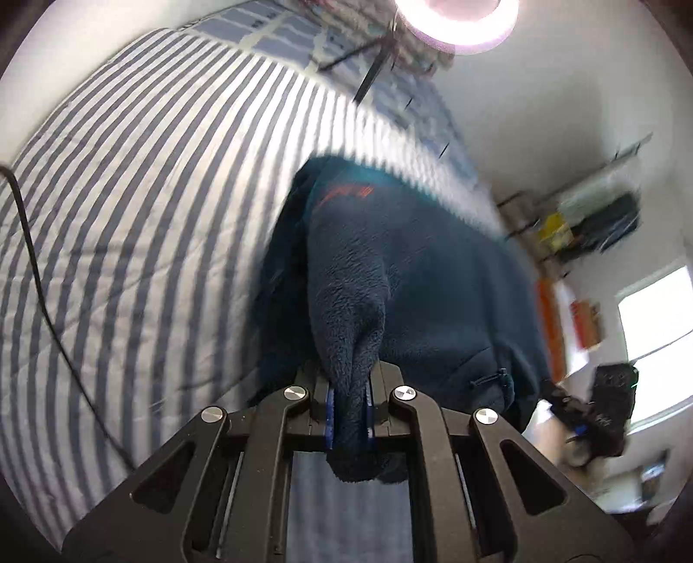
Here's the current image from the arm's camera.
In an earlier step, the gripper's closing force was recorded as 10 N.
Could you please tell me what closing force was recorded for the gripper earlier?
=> 10 N
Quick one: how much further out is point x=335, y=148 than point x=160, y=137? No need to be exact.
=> 18 cm.
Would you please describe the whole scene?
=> A dark gripper holds a fuzzy, dark blue piece of fabric with a zipper over a cloth with dark and white stripes. A bright ring-shaped light shows at the top, with a blue patterned fabric behind it. On the right are a white wall, blurry items and a bright window.
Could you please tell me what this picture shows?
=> A gripper is pinching a dark blue piece of soft fabric, possibly a garment, above a surface covered in striped cloth.
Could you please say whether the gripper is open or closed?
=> The gripper is closed on the item it is holding.
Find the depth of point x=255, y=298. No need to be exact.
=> 20 cm.
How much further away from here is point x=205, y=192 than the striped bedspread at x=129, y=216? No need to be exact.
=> 5 cm.
